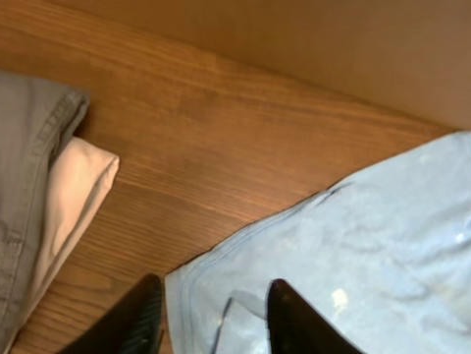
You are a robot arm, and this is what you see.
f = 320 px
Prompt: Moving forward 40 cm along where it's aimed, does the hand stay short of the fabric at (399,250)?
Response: No.

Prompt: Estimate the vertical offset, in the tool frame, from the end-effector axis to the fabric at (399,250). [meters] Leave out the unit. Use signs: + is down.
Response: 0.13

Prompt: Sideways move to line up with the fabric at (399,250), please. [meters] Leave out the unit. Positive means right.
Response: 0.18

